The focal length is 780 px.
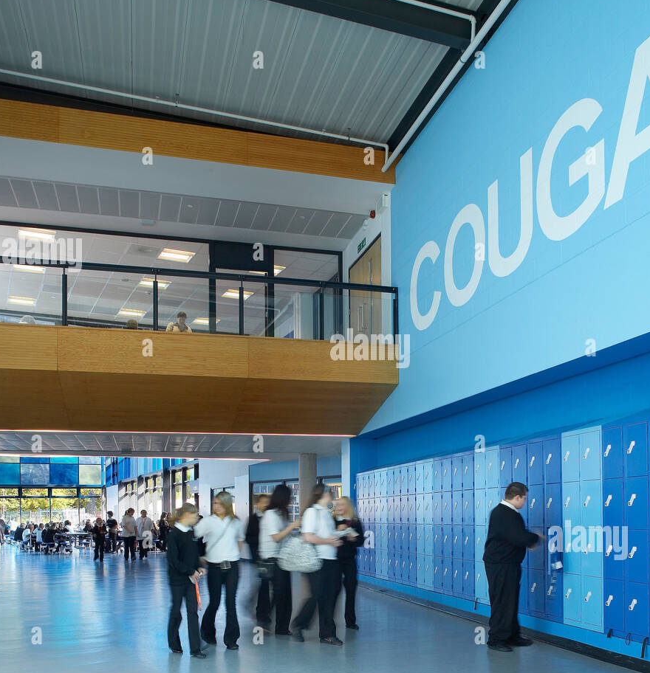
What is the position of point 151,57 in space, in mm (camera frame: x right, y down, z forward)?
(-2324, -3751, 10945)

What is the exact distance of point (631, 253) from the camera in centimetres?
623

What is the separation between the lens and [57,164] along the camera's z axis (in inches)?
476

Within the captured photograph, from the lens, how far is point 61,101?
12.1 m

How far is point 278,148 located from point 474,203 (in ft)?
13.1

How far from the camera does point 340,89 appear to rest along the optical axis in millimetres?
11489

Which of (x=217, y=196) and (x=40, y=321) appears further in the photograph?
(x=217, y=196)

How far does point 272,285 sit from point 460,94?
3710 mm

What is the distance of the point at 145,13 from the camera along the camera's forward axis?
396 inches

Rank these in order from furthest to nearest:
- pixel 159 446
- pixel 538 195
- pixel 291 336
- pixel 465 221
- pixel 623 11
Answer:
pixel 159 446 → pixel 291 336 → pixel 465 221 → pixel 538 195 → pixel 623 11

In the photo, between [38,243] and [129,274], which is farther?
[38,243]

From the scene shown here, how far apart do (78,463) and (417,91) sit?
1634 inches

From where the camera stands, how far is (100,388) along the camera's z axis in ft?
37.7

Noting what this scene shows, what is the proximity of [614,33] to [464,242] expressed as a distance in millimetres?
3374

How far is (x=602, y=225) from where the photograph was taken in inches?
263

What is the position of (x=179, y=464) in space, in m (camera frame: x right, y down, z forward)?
(-5.80, 5.16, 31.45)

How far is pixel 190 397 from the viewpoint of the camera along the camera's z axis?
11939 mm

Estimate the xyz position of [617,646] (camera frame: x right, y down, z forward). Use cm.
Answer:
(255, 271, 655)

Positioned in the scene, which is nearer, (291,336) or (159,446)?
(291,336)

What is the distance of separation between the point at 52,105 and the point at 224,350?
4425 mm

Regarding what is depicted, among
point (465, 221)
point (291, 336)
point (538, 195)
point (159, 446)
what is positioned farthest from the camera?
point (159, 446)

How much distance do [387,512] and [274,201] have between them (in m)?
5.56

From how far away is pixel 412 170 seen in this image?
39.0ft
